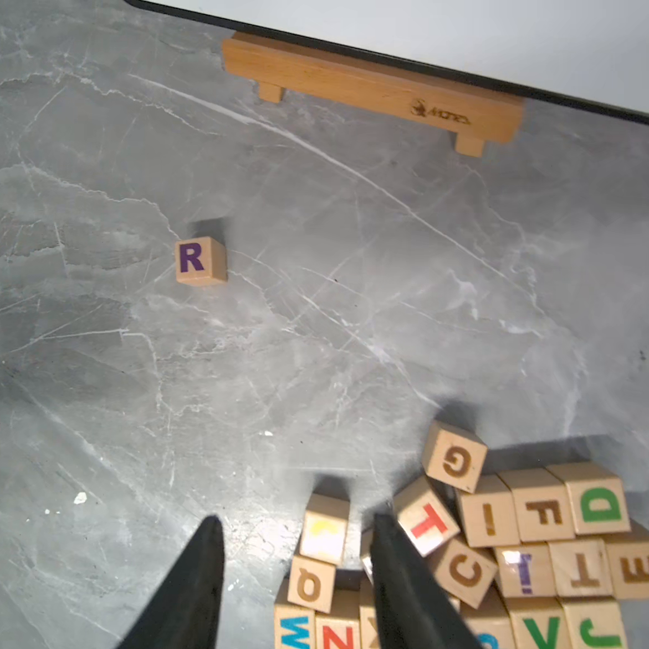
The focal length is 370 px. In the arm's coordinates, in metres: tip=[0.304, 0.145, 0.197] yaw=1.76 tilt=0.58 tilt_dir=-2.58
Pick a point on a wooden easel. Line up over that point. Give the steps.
Wooden easel: pixel (481, 114)
Where the gripper would land: (345, 417)
Gap right in the picture ~ 0.083 m
Gap up in the picture ~ 0.172 m
Picture right, in the arm's axes = (cos(yaw), sin(yaw)) = (cos(1.76), sin(1.76)) = (-0.188, 0.982)
Picture up, in the arm's axes = (-sin(yaw), cos(yaw)) = (-0.982, -0.188)
Move = gap right * picture right + gap up * picture up = 0.083 * (-0.188, 0.982) + 0.172 * (-0.982, -0.188) = (-0.185, 0.049) m
New position = tip + move = (0.304, 0.145) + (-0.185, 0.049) = (0.119, 0.194) m
Distance to move = sqrt((-0.185)**2 + 0.049**2) = 0.191 m
Lined up before moving (within 0.02 m)? 0.191 >= 0.02, so no
